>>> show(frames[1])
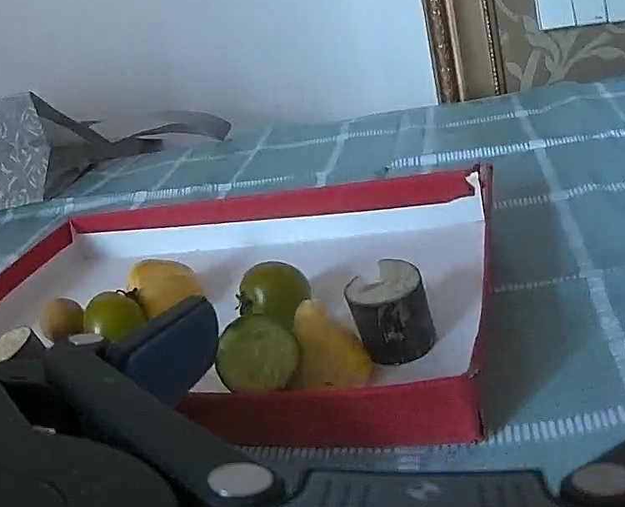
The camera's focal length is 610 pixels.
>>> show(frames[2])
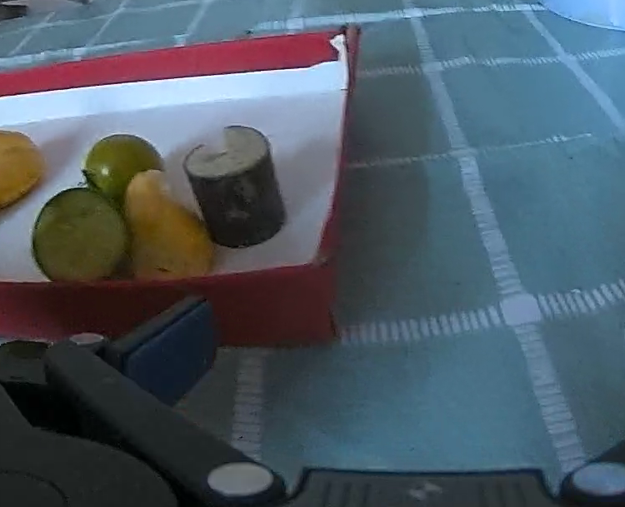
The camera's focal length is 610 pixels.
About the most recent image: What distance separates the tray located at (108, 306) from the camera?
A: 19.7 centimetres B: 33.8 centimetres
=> A
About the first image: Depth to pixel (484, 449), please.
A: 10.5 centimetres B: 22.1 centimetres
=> B
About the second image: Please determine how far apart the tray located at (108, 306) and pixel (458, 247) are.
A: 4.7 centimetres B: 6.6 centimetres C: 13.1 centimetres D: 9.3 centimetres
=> C
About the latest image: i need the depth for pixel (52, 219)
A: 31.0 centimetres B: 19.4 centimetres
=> B
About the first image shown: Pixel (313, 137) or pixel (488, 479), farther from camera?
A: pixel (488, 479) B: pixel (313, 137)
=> B
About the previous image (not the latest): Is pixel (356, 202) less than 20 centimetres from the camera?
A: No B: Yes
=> A
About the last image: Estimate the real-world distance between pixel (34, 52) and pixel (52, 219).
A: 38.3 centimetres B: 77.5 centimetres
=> A
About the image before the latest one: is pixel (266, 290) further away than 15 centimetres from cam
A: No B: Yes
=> B
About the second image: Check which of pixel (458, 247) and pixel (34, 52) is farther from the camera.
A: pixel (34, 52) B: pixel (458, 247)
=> A
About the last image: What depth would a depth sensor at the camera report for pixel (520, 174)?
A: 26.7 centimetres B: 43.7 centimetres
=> A
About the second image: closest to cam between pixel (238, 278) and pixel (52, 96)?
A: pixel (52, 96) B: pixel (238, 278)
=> B
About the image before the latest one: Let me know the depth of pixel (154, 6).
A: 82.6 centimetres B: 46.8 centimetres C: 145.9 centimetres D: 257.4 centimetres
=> A
